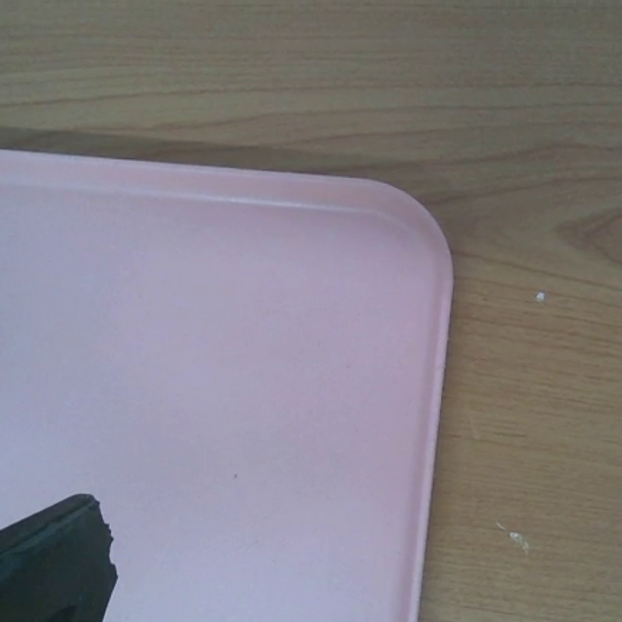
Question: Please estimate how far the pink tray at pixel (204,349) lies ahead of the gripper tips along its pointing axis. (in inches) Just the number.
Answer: 4

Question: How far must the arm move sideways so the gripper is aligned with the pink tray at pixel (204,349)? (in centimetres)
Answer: left by 7

